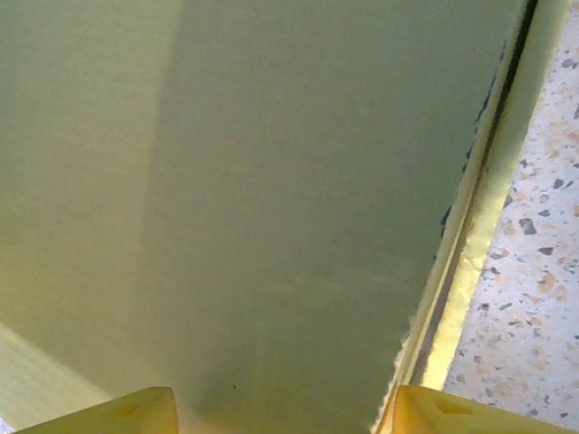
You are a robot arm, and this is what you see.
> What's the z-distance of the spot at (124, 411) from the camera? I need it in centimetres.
The camera is 7.7 centimetres from the spot at (124, 411).
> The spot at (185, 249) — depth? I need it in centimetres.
I'd say 10.4 centimetres.
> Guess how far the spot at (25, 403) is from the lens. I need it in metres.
Approximately 0.122 metres.
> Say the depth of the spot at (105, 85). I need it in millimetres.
Roughly 119 millimetres.
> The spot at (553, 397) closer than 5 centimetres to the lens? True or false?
false
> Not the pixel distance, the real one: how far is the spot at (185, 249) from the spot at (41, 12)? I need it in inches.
Around 3.4 inches, point to point.
